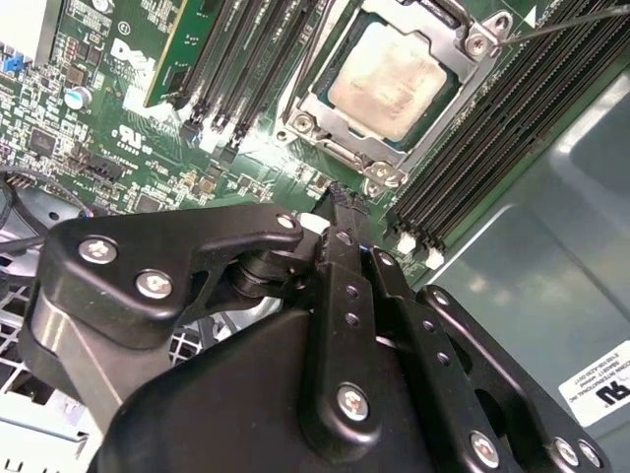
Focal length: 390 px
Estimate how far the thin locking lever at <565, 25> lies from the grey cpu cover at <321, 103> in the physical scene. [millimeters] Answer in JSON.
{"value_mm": 107}

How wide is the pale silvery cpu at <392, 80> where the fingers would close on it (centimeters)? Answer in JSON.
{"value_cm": 4.3}

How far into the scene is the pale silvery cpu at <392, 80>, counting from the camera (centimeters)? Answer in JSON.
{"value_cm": 17.3}

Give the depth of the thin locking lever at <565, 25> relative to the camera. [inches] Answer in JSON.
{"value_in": 6.3}

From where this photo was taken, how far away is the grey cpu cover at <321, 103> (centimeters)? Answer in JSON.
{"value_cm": 17.9}

